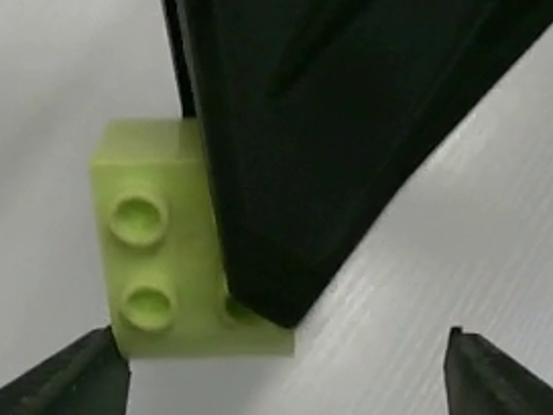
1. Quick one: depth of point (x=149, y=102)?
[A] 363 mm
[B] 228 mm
A
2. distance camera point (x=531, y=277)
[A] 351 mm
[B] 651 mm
A
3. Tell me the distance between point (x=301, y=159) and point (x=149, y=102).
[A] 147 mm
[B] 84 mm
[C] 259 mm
C
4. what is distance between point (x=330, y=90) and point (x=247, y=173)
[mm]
16 mm
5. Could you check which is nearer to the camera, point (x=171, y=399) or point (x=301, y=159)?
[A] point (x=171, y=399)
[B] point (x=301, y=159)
B
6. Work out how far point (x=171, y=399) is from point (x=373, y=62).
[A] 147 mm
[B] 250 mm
B
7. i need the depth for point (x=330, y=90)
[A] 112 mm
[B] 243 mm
A
